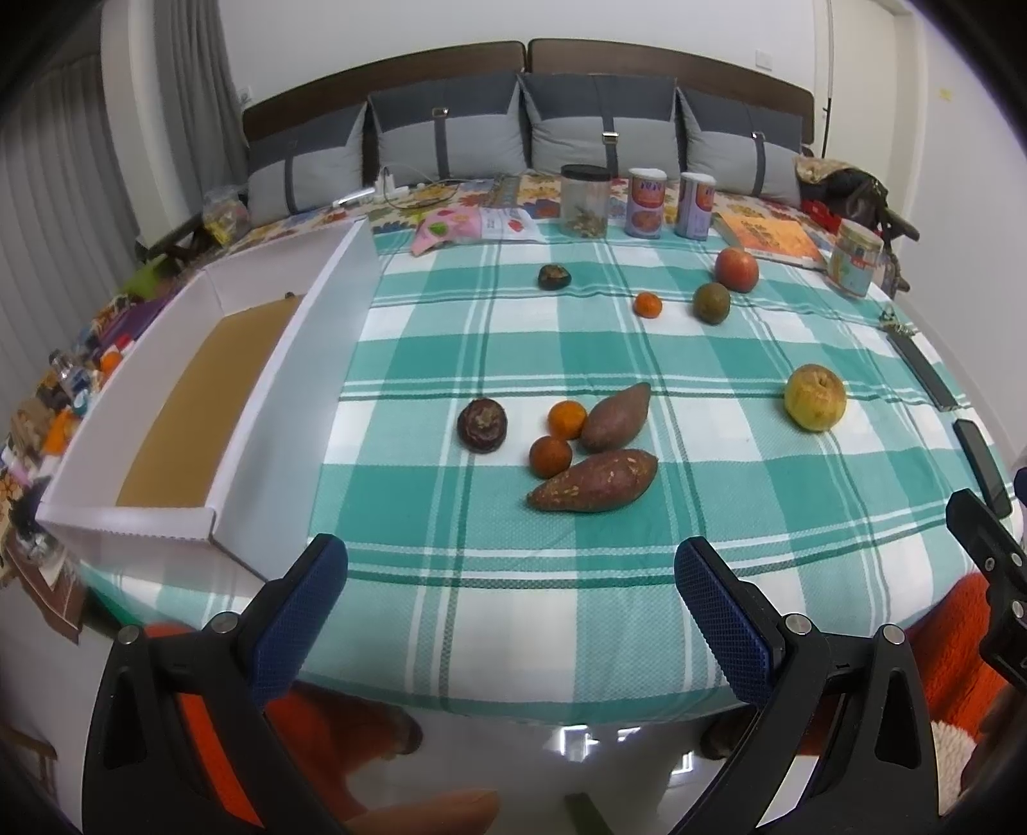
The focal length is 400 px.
Prompt: If this photo were printed and then turned round through a half circle, which side would the white box at pixel x=192, y=379 be on, left or right?
Response: right

Prompt: Which half of the photo should I crop off to keep the part of the white box at pixel x=192, y=379, right or left?
Response: right

